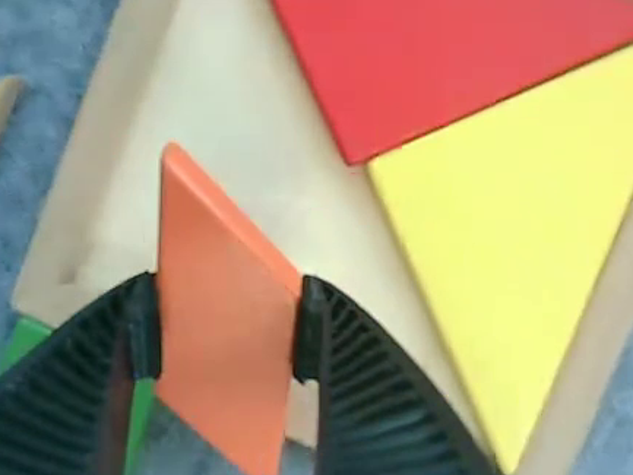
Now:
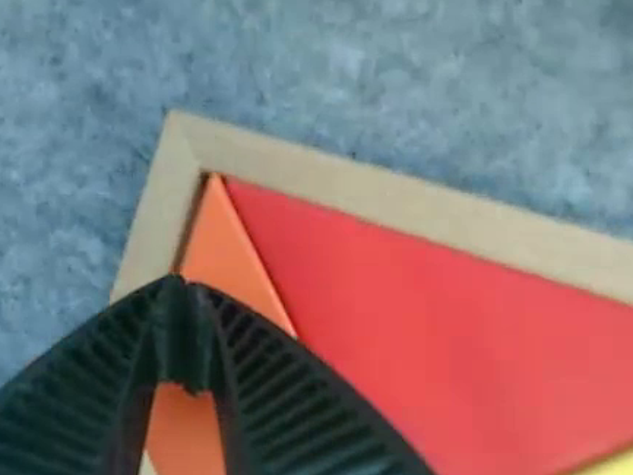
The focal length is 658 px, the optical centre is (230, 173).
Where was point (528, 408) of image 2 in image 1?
[495, 43]
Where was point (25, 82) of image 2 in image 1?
out of view
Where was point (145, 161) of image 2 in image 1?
out of view
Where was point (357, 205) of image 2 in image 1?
out of view
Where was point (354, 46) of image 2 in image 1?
out of view
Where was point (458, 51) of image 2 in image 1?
out of view
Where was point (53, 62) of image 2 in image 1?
out of view
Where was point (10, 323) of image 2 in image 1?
out of view
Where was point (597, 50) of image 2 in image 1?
out of view
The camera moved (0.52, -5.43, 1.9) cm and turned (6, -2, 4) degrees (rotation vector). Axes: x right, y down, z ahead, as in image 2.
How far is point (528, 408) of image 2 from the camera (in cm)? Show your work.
Same point in image 1: (495, 43)
Lens distortion: small
With the camera's turn undone = (495, 43) rotated by (-6, 2, -4) degrees = (510, 93)
Disparity in y = 93 - 408 = -315 px
Pixels from centre = 93 - 173 = -80 px
Depth = (focal length * move down - pixels from centre * move ahead) / disparity = (658 * (-5.43) - (-80) * 1.9) / (-315) = (-3572.94 - (-152)) / (-315) = -3420.94 / (-315) = 10.9 cm
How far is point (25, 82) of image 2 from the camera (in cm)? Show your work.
Same point in image 1: out of view, so can't triangulate
Estimated depth ~ 14.4 cm
